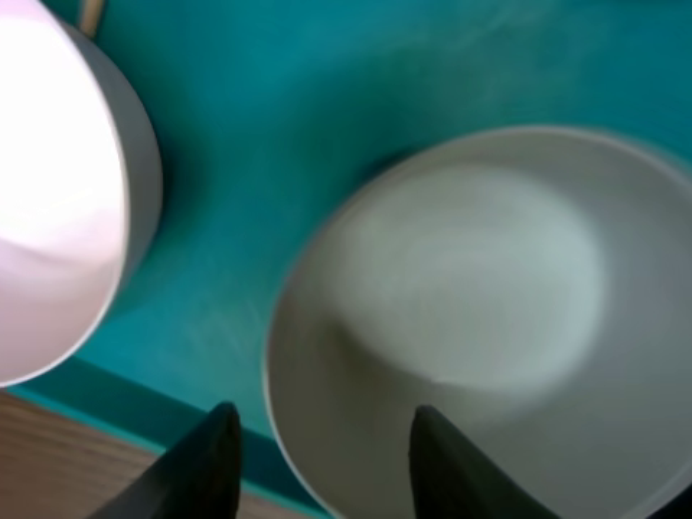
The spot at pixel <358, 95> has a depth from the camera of 148 millimeters.
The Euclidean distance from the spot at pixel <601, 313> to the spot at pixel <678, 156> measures 54 millimeters.
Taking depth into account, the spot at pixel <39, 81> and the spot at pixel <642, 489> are 214 millimeters apart.
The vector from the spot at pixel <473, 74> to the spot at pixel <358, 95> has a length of 36 millimeters.
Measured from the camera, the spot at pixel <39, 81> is 143 millimeters away.
